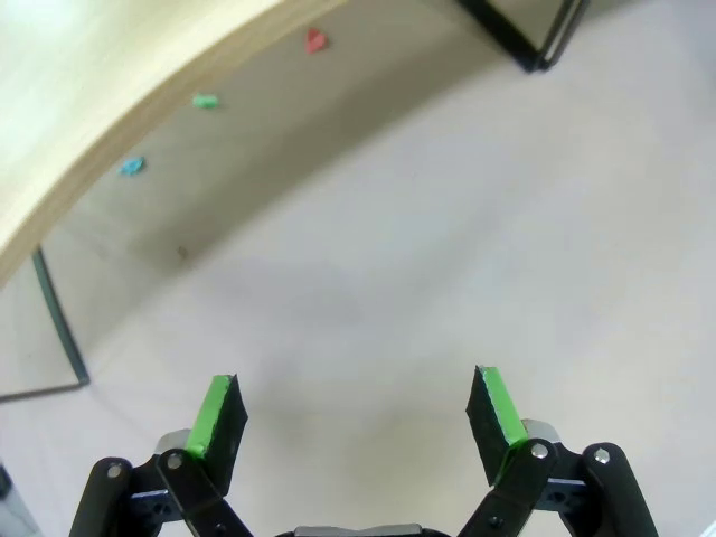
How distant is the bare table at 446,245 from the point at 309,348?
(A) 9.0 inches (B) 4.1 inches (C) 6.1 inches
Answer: B
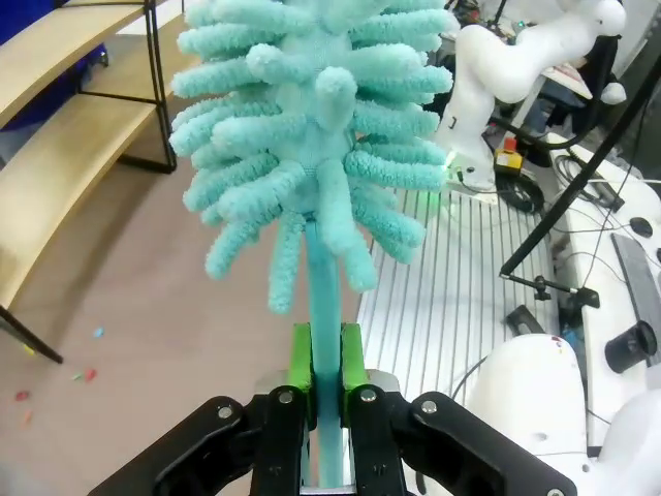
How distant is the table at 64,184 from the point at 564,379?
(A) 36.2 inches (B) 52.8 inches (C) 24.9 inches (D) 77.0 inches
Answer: C
